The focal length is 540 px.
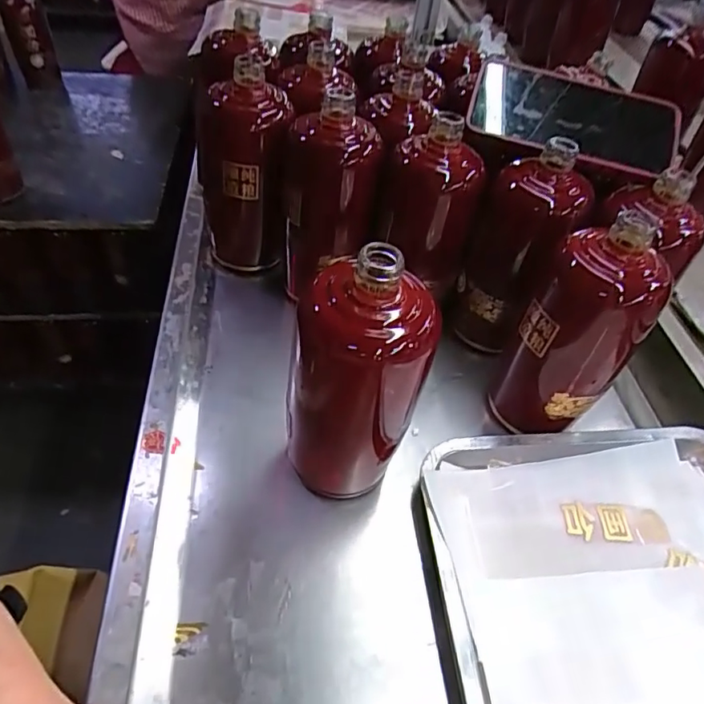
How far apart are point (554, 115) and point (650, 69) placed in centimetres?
35.4

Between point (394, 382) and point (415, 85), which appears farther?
point (415, 85)

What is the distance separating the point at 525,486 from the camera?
0.413 meters

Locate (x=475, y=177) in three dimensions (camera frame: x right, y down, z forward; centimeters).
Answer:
(10.0, -14.1, 44.0)

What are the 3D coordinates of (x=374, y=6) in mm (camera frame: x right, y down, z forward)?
(56, -846, 1331)

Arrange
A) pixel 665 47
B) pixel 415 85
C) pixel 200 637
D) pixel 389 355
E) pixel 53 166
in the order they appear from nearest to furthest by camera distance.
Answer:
1. pixel 389 355
2. pixel 200 637
3. pixel 415 85
4. pixel 665 47
5. pixel 53 166

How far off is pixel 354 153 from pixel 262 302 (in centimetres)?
17.2

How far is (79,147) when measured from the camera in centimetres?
108.4

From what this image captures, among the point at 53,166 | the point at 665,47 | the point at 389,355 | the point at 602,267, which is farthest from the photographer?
the point at 53,166

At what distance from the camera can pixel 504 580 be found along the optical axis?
360 millimetres

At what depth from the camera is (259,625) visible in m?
0.331

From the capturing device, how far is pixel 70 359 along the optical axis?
114.2 cm

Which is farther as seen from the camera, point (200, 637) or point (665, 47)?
point (665, 47)

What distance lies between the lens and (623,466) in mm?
421

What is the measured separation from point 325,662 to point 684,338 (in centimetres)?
43.4

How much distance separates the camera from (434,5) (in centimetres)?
117.3

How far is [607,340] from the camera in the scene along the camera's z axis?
0.376m

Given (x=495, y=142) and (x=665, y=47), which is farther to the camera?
(x=665, y=47)

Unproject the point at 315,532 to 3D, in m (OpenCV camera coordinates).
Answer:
(-0.026, 0.126, 0.380)

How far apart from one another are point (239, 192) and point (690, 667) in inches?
19.09

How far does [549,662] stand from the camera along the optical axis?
1.091ft

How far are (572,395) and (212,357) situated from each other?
0.969 feet

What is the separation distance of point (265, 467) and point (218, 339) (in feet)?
0.446
